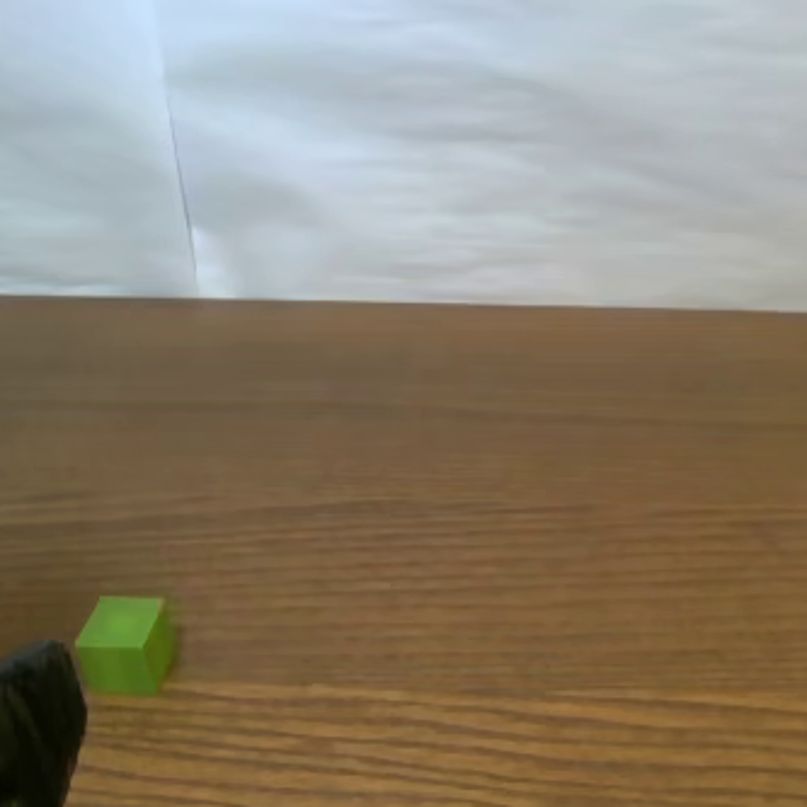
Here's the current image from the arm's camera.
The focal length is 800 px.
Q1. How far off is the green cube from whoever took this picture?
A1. Approximately 30.3 cm

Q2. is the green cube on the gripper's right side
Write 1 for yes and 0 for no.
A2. 0

